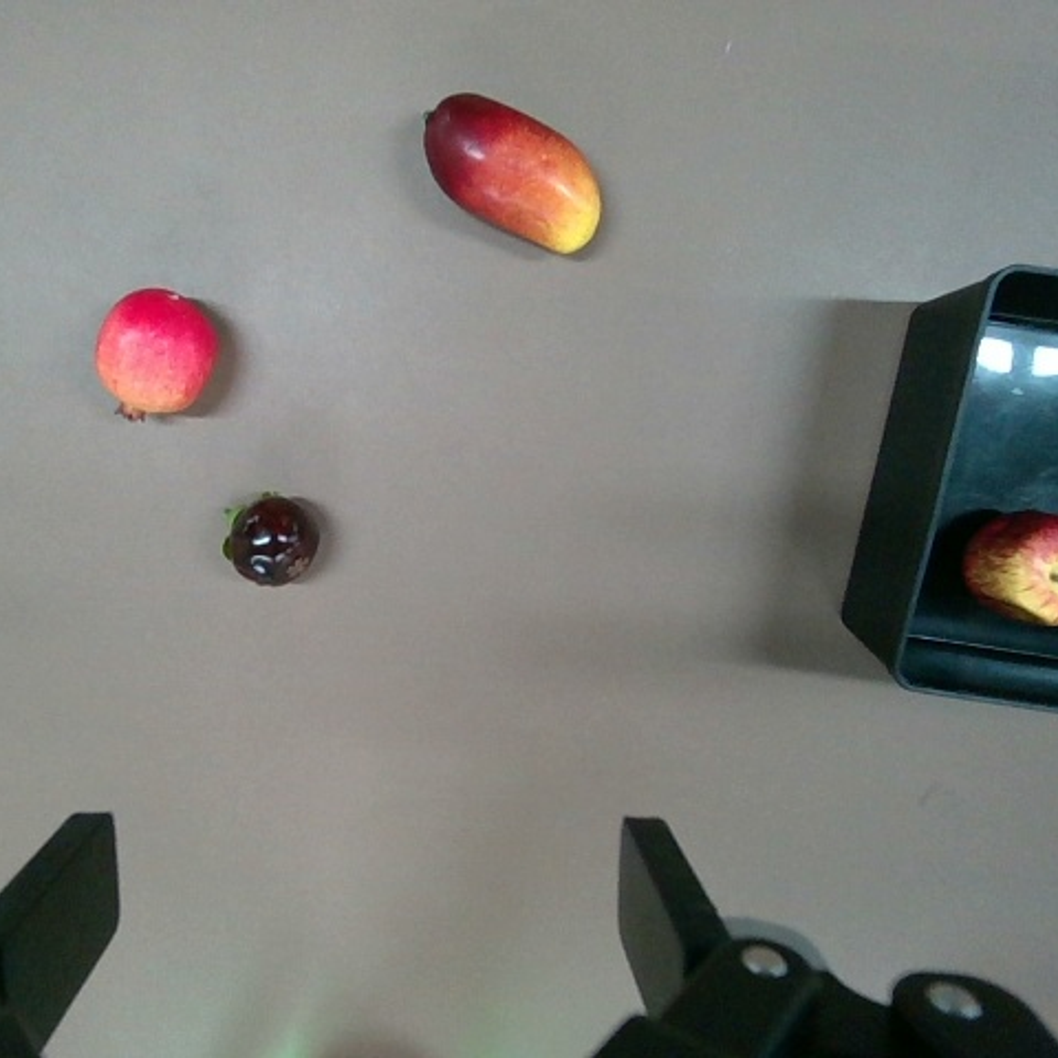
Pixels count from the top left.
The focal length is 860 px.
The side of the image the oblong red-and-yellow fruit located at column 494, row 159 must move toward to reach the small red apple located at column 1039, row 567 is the right.
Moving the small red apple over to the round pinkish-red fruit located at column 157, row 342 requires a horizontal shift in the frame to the left.
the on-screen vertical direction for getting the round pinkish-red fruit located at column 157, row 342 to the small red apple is down
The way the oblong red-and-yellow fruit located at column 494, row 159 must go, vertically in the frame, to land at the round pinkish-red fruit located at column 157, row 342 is down.
